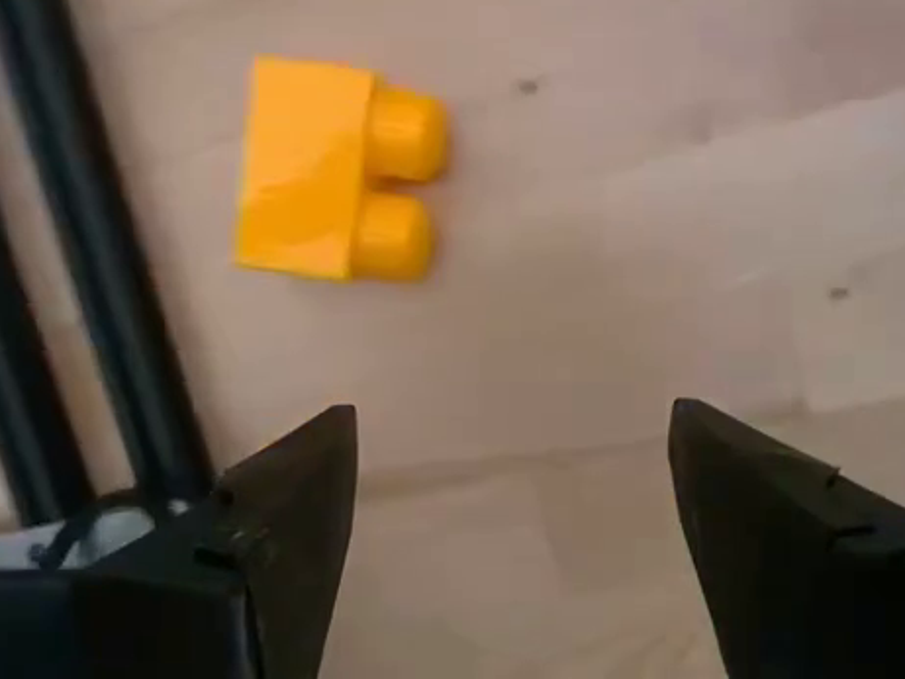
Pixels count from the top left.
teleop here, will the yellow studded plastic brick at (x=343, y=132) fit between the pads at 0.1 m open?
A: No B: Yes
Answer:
B
